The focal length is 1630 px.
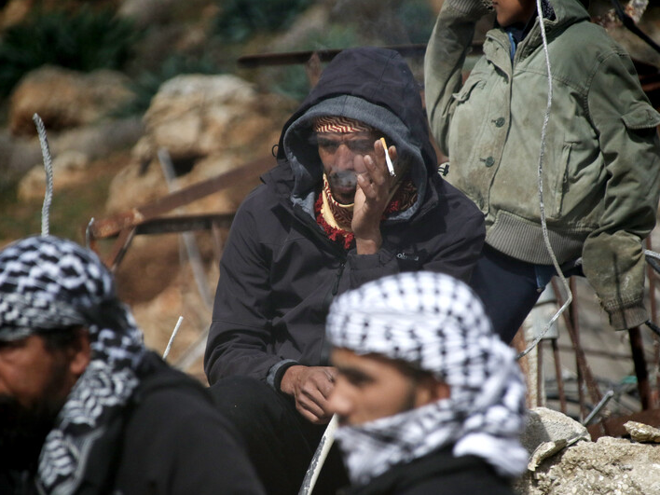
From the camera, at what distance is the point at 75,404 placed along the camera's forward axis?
3.33 meters

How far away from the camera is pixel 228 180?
35.7 ft

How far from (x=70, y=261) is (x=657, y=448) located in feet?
11.1

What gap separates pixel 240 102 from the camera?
84.7ft

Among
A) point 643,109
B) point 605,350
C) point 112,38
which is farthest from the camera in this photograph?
point 112,38

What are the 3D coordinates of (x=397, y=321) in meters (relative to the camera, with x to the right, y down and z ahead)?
(0.12, 0.13, 2.95)

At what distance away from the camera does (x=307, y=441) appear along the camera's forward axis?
536cm

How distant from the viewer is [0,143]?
106 feet

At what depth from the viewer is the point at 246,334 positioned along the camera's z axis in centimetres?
576

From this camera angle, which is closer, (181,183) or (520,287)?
(520,287)

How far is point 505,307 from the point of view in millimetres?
6510

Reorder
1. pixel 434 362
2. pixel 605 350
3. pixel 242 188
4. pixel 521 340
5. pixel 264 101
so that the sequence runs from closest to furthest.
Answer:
pixel 434 362 < pixel 521 340 < pixel 605 350 < pixel 242 188 < pixel 264 101

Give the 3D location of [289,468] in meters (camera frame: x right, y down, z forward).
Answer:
(-0.13, 0.70, 5.18)

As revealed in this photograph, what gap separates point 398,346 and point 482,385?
6.5 inches

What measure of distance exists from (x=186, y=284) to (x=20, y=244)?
18.8 m

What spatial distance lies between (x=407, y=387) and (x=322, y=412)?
216 centimetres

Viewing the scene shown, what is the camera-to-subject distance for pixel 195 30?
3771 cm

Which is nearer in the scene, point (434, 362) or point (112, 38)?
point (434, 362)

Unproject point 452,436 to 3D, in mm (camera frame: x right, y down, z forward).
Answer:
(220, 340, 2929)

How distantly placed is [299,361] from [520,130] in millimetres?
1581

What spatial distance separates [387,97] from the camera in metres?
5.98

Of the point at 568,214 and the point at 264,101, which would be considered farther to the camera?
the point at 264,101

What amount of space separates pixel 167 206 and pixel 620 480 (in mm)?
5385
